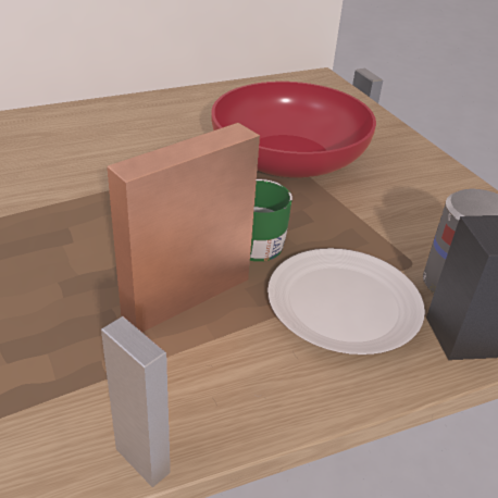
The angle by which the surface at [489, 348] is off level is 90°.
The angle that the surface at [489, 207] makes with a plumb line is 90°.
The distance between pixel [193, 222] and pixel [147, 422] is 21 cm.
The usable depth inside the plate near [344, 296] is 1 cm.
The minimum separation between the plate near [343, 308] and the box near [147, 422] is 19 cm.
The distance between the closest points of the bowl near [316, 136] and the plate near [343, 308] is 13 cm.
